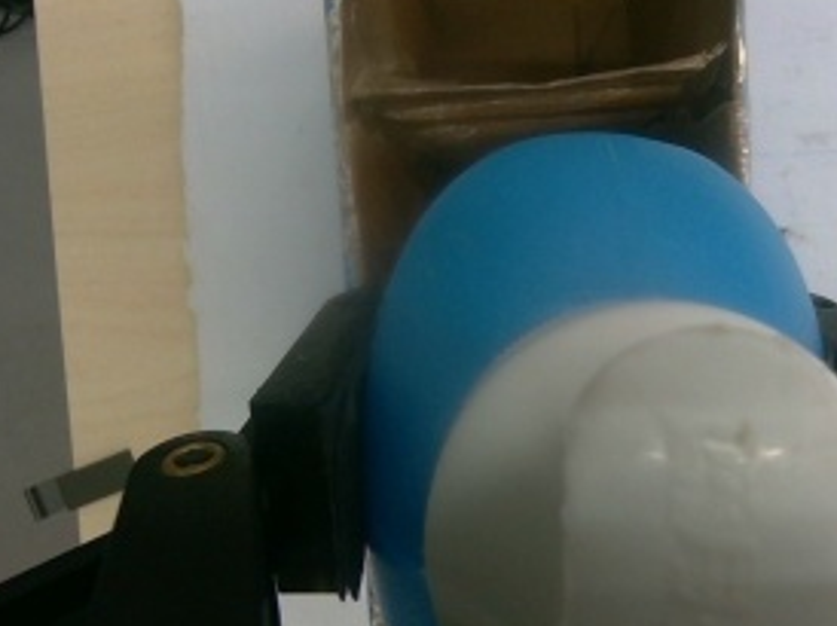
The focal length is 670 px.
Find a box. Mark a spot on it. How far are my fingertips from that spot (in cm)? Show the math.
Where the fingertips would meet: pixel (567, 328), depth ≈ 11.4 cm
Box: pixel (520, 25), depth ≈ 33.1 cm
Forward = object depth - fingertip depth = 33.1 - 11.4 = 21.7 cm
Right of the fingertips ≈ -0.5 cm
Down from the fingertips ≈ -13.7 cm
Total distance = √(forward² + right² + down²) = √(21.7² + (-0.5)² + (-13.7)²) = 25.7 cm
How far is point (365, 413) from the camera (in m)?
0.085
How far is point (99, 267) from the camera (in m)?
0.365
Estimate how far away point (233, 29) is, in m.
0.347
